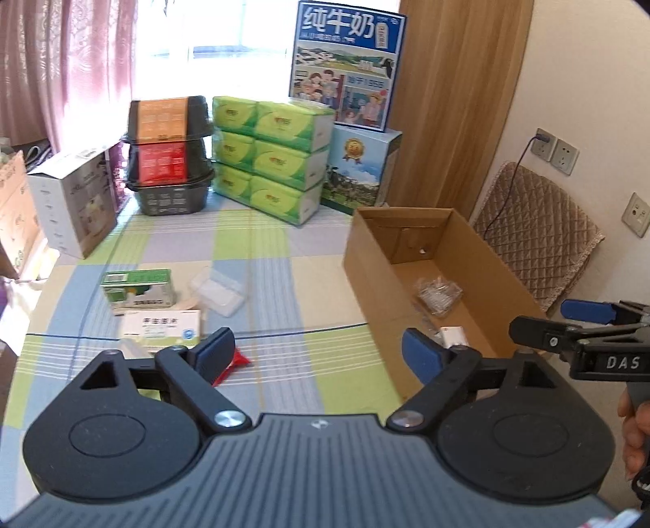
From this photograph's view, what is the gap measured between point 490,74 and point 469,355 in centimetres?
97.6

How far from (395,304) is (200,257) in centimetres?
36.4

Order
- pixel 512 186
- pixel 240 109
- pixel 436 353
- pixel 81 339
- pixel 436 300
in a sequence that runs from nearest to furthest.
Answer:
pixel 436 353 → pixel 81 339 → pixel 436 300 → pixel 240 109 → pixel 512 186

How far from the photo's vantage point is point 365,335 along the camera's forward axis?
45.8 centimetres

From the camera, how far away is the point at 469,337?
470 mm

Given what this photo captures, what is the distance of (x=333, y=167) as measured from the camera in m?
0.670

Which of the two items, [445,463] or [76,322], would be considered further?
[76,322]

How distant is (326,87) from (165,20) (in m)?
1.200

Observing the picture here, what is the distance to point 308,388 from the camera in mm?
375

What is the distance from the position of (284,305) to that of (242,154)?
348 millimetres

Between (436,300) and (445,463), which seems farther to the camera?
(436,300)

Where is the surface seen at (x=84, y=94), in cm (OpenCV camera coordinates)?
(-115.7, -81.1, 98.7)

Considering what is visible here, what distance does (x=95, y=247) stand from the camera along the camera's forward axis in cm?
50.3

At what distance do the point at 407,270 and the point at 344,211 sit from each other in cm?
22.5

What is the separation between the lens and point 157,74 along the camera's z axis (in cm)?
115.8

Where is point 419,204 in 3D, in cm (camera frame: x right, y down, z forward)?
(33.1, -17.7, 95.7)

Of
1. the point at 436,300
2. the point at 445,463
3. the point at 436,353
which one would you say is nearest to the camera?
the point at 445,463

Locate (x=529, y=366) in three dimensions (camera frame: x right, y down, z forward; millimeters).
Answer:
(67, 34, 75)

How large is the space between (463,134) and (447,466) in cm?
98.8

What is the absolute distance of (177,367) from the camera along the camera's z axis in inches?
3.15

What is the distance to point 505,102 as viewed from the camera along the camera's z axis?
2.540ft

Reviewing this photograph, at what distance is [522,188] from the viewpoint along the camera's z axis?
0.767 metres
